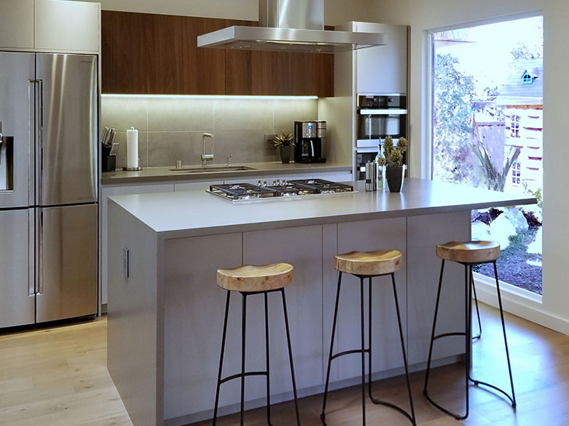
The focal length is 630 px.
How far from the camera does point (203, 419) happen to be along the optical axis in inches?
126

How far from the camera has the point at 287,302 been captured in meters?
3.28

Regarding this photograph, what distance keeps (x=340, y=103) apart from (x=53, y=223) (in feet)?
9.13

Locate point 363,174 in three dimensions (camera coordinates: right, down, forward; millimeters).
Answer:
(703, -346, 5643)

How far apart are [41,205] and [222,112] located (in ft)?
6.46

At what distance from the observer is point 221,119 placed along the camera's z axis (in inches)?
229

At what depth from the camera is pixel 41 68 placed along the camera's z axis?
14.3 ft

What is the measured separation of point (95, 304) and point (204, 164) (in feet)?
5.41

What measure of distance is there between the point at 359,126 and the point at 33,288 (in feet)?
9.98

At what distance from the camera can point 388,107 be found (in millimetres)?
5836

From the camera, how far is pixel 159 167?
5585 mm

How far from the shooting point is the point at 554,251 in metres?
4.48

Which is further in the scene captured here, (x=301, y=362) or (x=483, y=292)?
(x=483, y=292)

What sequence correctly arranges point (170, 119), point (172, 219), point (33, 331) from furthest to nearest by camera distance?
1. point (170, 119)
2. point (33, 331)
3. point (172, 219)

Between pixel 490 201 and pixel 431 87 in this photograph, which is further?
pixel 431 87

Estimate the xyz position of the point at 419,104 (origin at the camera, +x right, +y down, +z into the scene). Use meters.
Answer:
(1.25, -1.01, 5.84)

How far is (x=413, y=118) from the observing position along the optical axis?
5.93m

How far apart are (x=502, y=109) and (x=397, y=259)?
2.52 metres

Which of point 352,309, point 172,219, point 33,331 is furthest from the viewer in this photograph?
point 33,331

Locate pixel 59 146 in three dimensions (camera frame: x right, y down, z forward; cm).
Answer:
(-159, -47, 448)

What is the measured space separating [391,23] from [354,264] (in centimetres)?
386

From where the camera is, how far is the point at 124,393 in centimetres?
333

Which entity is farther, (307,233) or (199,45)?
(199,45)
